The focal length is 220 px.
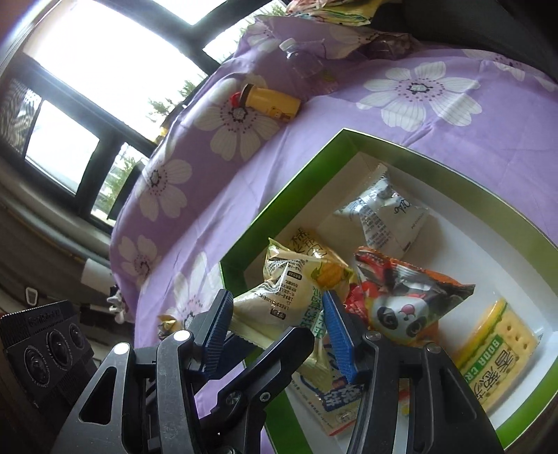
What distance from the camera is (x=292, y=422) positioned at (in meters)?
0.12

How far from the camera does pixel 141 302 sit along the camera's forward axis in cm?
56.3

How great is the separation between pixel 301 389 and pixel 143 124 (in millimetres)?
1377

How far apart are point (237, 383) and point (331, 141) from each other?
0.691 feet

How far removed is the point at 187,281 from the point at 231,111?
0.42 m

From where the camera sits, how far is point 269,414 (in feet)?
0.38

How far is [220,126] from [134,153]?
3.011 feet

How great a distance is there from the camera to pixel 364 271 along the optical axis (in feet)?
0.40

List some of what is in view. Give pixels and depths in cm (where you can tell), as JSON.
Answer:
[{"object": "white packet", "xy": [383, 212], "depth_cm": 15.3}, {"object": "green box", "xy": [307, 167], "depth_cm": 20.4}, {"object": "panda packet", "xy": [405, 300], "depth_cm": 9.8}, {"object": "clear water bottle", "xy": [303, 62]}, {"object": "yellow bear bottle", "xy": [272, 101], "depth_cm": 41.7}]

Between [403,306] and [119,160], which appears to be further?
[119,160]

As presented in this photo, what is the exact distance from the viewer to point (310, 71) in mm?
377

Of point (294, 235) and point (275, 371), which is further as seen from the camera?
point (294, 235)

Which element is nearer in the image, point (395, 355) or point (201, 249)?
point (395, 355)

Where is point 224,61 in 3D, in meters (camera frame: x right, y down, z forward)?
(-0.288, -0.953, 0.844)

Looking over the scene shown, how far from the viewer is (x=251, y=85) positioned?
15.93 inches

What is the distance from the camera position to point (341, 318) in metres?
0.09

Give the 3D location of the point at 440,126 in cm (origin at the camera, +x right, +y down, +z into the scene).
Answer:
(20.5, -14.1, 18.4)

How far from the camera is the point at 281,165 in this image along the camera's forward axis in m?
0.36
